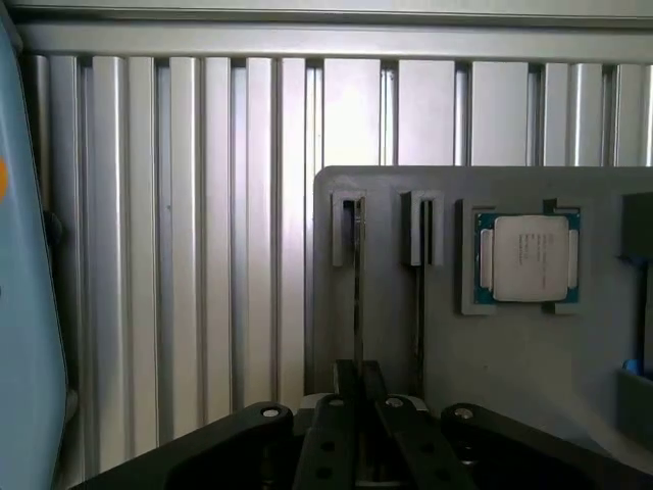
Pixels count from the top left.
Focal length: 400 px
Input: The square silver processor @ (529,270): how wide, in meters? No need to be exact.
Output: About 0.04 m.
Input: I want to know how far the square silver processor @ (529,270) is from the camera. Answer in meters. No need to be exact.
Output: About 0.20 m.
